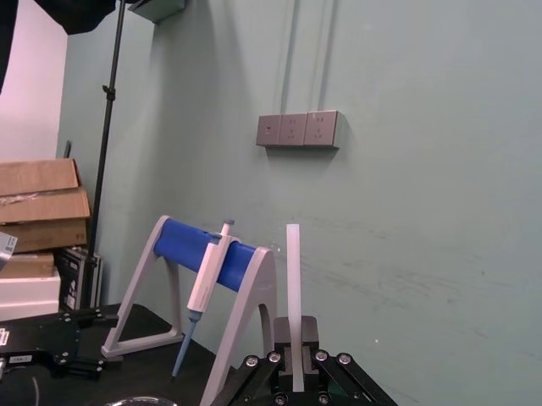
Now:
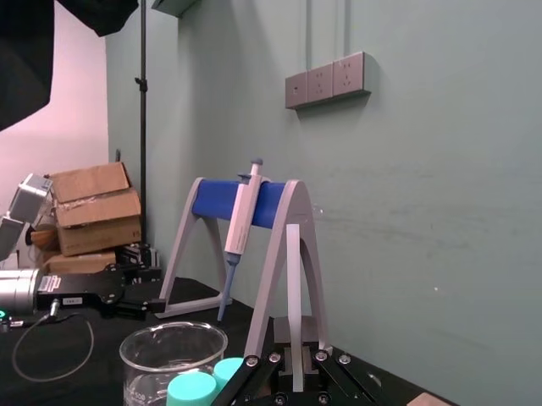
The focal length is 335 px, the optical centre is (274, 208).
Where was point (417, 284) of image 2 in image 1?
[361, 334]
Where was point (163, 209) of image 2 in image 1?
[114, 215]
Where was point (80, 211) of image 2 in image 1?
[19, 207]
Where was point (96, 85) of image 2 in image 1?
[53, 69]
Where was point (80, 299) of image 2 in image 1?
[29, 357]
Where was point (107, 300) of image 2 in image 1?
[60, 360]
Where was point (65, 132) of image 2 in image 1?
[9, 114]
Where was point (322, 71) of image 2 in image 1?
[296, 118]
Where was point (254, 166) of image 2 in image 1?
[225, 225]
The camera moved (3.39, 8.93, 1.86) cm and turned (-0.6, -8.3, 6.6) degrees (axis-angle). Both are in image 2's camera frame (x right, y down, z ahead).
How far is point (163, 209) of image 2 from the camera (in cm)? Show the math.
Match in image 1: (114, 215)
Lens distortion: small
Corrected for the turn = (114, 215) rotated by (0.6, 8.3, -6.6) degrees = (172, 226)
Parallax in y = 226 - 209 = 17 px
Pixels from centre = 226 - 208 = 18 px
Depth = (focal length × move down - pixels from centre × move ahead) / parallax = (335 × 8.93 - 18 × 1.86) / 17 = (2991.55 - 33.48) / 17 = 2958.07 / 17 = 174.0 cm
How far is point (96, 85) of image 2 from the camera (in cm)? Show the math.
Match in image 1: (53, 69)
Lens distortion: small
Corrected for the turn = (53, 69) rotated by (0.6, 8.3, -6.6) degrees = (103, 98)
Parallax in y = 98 - 85 = 13 px
Pixels from centre = 98 - 208 = -110 px
Depth = (focal length × move down - pixels from centre × move ahead) / parallax = (335 × 8.93 - (-110) × 1.86) / 13 = (2991.55 - (-204.6)) / 13 = 3196.15 / 13 = 245.9 cm
